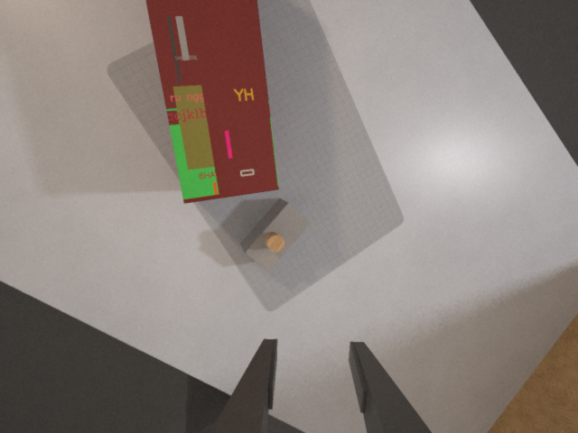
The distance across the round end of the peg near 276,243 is 17 mm.
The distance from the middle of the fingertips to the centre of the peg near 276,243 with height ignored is 22 mm.
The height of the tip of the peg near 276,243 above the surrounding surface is 15 mm.
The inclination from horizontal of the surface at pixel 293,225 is 0 deg.
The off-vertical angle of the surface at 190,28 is 90 deg.
